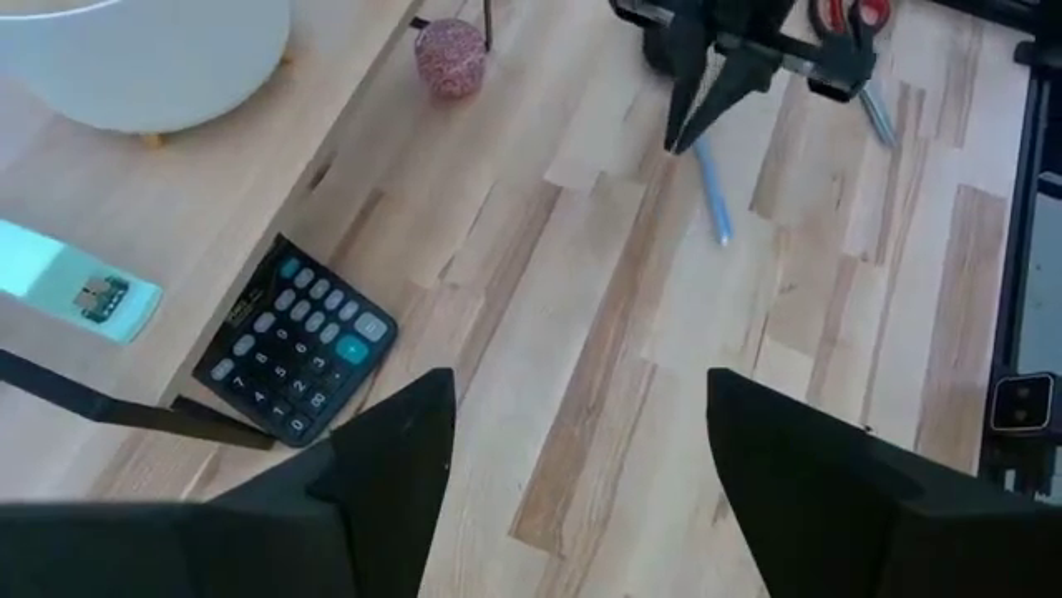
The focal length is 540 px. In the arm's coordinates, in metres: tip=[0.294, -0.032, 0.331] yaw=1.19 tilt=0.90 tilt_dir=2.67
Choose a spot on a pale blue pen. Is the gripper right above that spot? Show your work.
Pale blue pen: pixel (711, 175)
Going straight down, the gripper lands at: (501, 562)
Gap right in the picture ≈ 0.182 m
Gap up in the picture ≈ 0.318 m
Picture right, in the arm's axes = (cos(yaw), sin(yaw)) = (cos(1.19), sin(1.19)) = (0.372, 0.928)
Picture up, in the arm's axes = (-sin(yaw), cos(yaw)) = (-0.928, 0.372)
Move = gap right × picture right + gap up × picture up = 0.182 × (0.372, 0.928) + 0.318 × (-0.928, 0.372) = (-0.227, 0.287) m
Target = tip + move = (0.294, -0.032) + (-0.227, 0.287) = (0.067, 0.255) m
Distance to move = √((-0.227)² + 0.287²) = 0.366 m
Lined up (within 0.02 m)? 0.366 ≥ 0.02, so no
